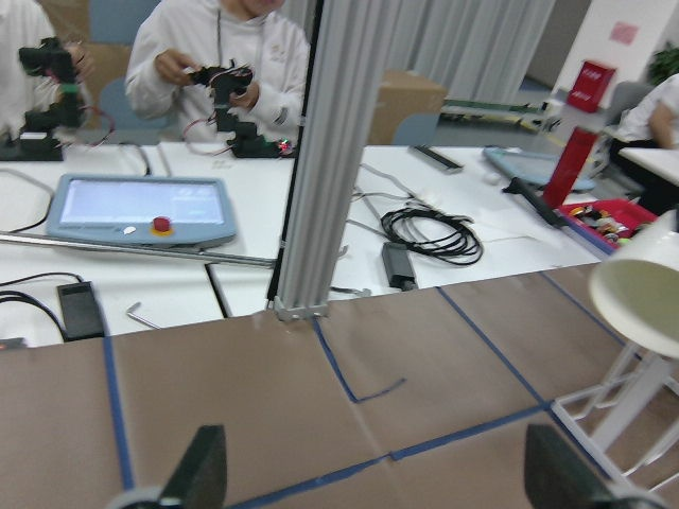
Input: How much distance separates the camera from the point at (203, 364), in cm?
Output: The point at (203, 364) sits about 56 centimetres away.
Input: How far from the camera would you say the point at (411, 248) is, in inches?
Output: The point at (411, 248) sits about 40 inches away.
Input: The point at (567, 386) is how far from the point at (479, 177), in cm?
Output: Just about 85 centimetres.
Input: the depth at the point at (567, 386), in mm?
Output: 667 millimetres, roughly.
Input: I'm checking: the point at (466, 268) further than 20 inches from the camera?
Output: Yes.
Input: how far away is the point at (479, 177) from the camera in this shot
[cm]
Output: About 141 centimetres from the camera.
